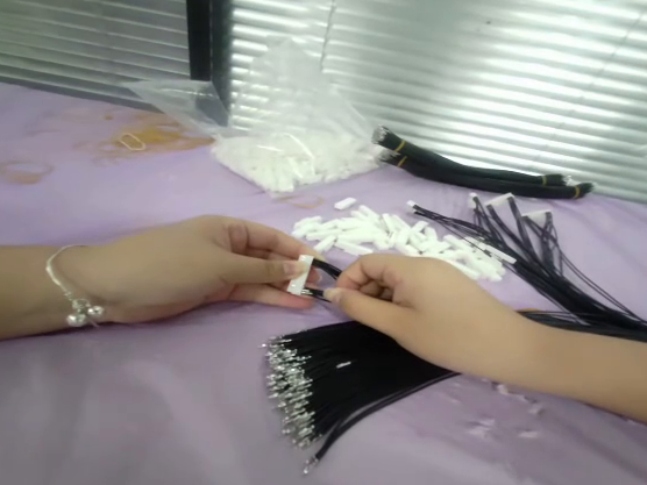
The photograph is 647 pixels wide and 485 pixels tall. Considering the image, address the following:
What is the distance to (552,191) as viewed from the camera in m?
0.536

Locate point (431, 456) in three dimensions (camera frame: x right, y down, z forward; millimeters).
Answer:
(48, 125, 151)

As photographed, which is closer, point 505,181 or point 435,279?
point 435,279

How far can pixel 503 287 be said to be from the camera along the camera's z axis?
28.9 centimetres

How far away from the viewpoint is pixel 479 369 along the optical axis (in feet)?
0.548

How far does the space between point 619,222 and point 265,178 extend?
457mm

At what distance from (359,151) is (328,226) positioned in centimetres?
24.4

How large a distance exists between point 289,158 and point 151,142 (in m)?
0.184

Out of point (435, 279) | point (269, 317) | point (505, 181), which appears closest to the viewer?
point (435, 279)

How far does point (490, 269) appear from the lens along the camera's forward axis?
0.307 meters

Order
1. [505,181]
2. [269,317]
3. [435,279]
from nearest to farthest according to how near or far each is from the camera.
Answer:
[435,279]
[269,317]
[505,181]

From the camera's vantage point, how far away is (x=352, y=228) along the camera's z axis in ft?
1.081

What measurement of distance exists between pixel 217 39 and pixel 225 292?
53.4 cm

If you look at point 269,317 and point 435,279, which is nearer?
point 435,279

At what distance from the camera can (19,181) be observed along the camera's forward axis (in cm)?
32.4

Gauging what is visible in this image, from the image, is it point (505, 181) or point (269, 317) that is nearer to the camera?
point (269, 317)

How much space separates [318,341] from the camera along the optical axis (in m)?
0.199

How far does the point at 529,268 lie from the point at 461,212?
0.132 m

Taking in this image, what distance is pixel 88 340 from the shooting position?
7.03 inches

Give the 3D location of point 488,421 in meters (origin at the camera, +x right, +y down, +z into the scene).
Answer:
(0.083, 0.119, 0.173)

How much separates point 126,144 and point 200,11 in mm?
260

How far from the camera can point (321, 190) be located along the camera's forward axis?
16.31 inches

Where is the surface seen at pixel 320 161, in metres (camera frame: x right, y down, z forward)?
(-0.003, -0.128, 0.454)
